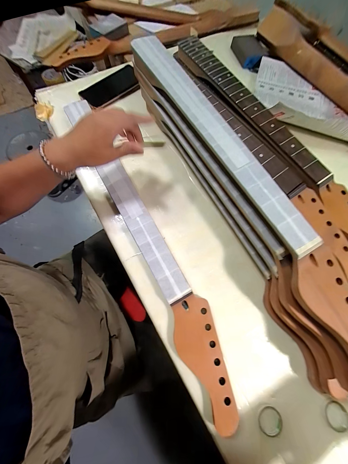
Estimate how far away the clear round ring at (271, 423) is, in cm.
24.4
